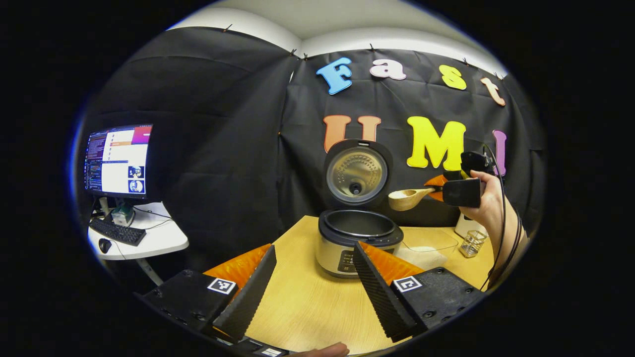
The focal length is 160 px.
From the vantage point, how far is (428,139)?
0.60 metres

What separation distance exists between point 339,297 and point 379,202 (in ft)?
1.14

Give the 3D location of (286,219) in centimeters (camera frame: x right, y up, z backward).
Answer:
(-18.9, -28.7, -95.7)

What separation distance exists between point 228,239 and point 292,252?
0.55 meters

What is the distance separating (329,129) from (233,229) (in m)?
0.84

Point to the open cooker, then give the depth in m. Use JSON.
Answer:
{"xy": [358, 237], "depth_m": 0.302}

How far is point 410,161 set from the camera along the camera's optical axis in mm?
664

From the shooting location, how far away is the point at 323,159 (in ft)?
2.73

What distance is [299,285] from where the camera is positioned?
27.9 centimetres

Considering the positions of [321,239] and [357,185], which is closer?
[321,239]

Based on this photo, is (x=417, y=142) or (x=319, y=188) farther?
(x=319, y=188)

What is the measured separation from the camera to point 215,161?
678 millimetres

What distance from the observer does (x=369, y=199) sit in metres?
0.48

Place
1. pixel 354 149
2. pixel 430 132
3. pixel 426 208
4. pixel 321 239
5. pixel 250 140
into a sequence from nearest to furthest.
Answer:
1. pixel 321 239
2. pixel 354 149
3. pixel 430 132
4. pixel 426 208
5. pixel 250 140

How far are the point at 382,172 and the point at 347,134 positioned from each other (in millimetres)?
437

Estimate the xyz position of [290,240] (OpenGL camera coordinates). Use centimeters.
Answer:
(-9.1, -24.3, -51.2)

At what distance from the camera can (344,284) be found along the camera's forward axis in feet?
0.95

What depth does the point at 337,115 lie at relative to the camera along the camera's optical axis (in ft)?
2.71
